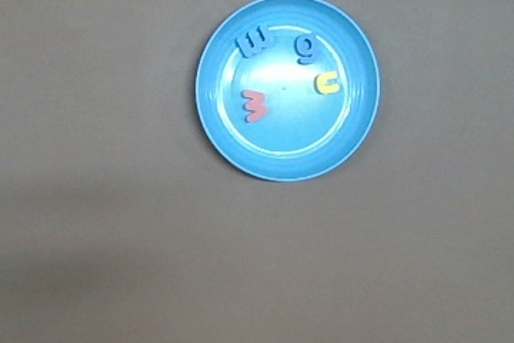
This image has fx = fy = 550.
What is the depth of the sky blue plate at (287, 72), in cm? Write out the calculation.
True size ≈ 19.7 cm
Edge pixels: (196, 87), (379, 87)
Size in the image = 379 − 196 = 183 px
Distance = focal length × true size / size in the image = 550 × 19.7 / 183 = 59.2 cm
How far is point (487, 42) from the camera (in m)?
0.61
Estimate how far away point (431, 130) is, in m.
0.62
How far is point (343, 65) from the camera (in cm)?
60.1
